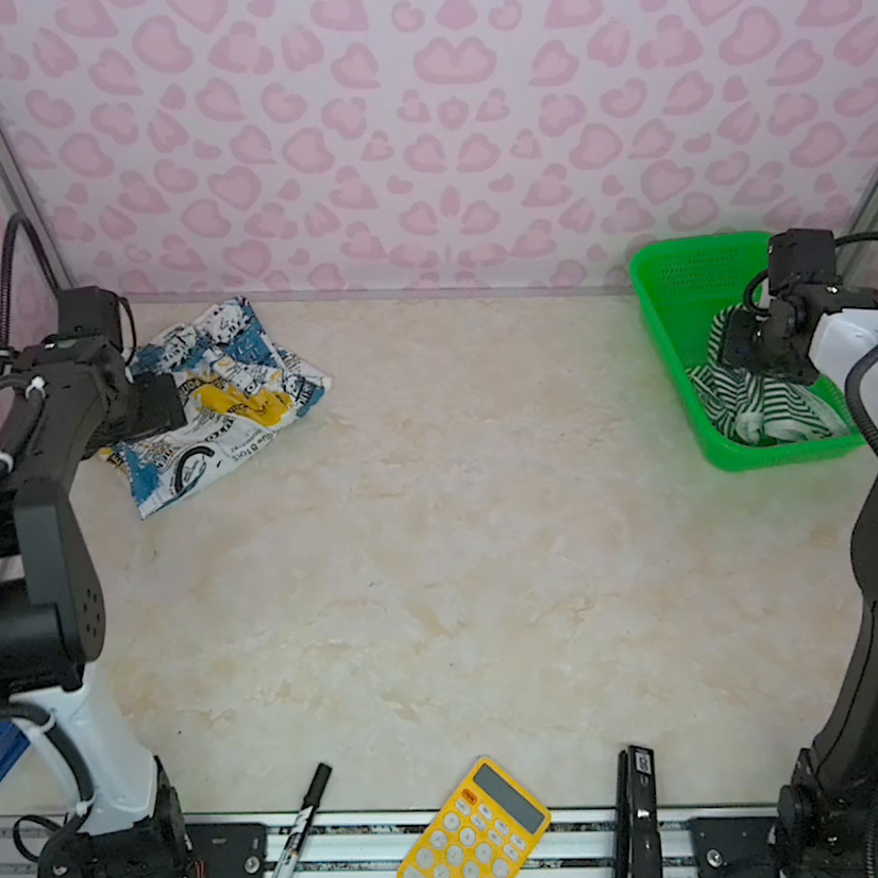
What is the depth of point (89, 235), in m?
1.184
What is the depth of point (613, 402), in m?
1.109
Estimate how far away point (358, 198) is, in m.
1.134
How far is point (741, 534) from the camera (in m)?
0.983
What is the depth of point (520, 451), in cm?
105.6
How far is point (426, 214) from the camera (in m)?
1.157
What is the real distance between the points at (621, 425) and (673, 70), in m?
0.461
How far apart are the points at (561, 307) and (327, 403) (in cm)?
39.7
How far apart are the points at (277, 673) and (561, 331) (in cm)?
62.8
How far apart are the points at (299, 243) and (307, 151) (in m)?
0.163
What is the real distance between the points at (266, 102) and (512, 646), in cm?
73.1
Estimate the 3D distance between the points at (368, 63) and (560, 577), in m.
0.667
